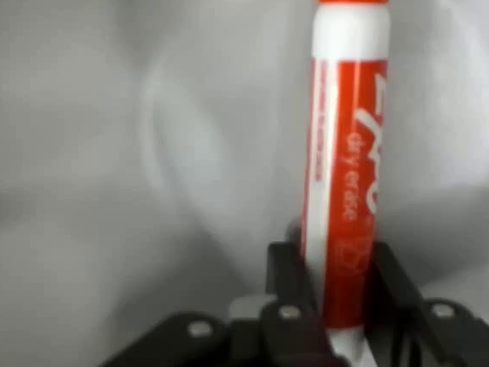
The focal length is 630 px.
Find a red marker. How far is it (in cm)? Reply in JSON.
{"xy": [350, 119], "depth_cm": 14.0}
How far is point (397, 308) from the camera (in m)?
0.136
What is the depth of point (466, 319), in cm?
12.5
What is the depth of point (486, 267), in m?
0.167
